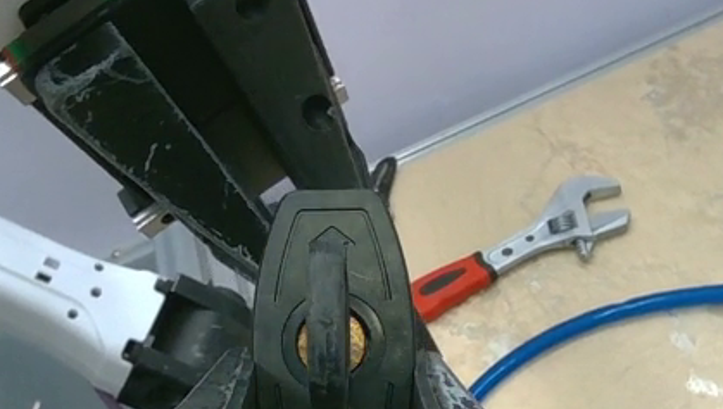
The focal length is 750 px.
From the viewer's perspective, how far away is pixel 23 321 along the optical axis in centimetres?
41.8

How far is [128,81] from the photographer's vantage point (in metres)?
0.157

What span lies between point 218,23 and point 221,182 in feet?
0.126

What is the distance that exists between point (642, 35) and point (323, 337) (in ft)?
2.499

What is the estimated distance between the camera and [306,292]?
13.5 cm

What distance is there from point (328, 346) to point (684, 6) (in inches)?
30.79

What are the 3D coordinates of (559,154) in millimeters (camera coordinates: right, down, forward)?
(172, -43, 658)

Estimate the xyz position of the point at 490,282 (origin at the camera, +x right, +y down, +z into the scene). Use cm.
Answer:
(9.9, 6.0, 57.4)

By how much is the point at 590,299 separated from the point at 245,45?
0.434 meters

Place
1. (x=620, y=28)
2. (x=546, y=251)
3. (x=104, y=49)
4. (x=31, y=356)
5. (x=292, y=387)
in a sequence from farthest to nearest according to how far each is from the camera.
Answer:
(x=620, y=28) → (x=31, y=356) → (x=546, y=251) → (x=104, y=49) → (x=292, y=387)

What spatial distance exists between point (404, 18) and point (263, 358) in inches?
24.00

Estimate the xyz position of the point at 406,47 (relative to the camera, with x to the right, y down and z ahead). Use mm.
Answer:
(42, -149, 724)

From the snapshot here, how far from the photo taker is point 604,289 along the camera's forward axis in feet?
1.781

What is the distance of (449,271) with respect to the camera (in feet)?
1.901

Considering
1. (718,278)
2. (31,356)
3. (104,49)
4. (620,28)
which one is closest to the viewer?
(104,49)

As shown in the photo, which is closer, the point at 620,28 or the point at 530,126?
the point at 530,126

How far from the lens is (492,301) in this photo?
0.566 meters

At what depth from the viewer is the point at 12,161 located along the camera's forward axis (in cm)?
66.5

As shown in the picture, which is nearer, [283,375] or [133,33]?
[283,375]

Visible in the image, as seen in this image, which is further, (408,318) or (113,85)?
(113,85)

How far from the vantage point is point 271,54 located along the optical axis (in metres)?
0.169

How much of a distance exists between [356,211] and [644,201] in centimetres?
50.5

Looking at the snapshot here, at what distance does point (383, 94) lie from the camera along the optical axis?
2.449 feet
